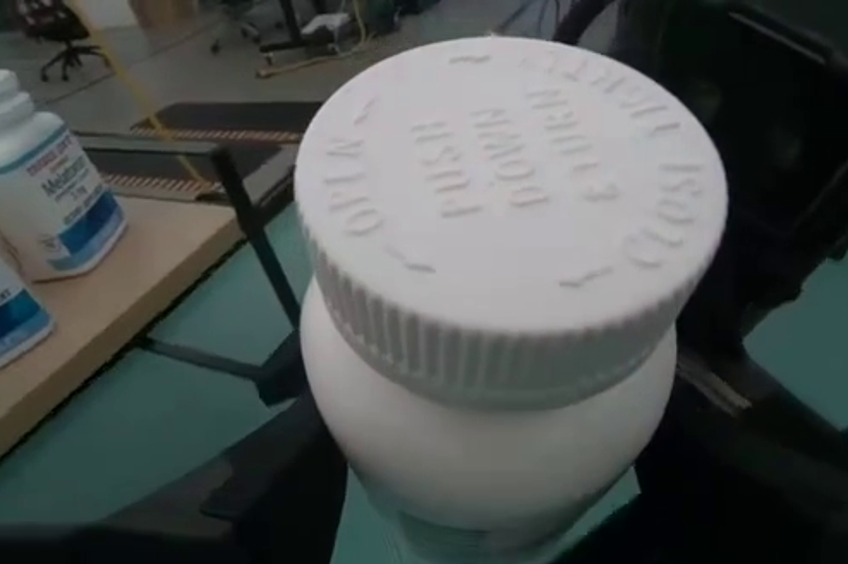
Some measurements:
Let me check the distance from the white bottle near x=14, y=165 to the white cap near x=510, y=179. Answer in cm.
Looks like 24.4 cm.
What is the depth value of the white cap near x=510, y=179, in cm?
Looks like 6.1 cm.
Planning a pinch grasp on the white cap near x=510, y=179: how wide is it, in cm?
Something like 4.4 cm.
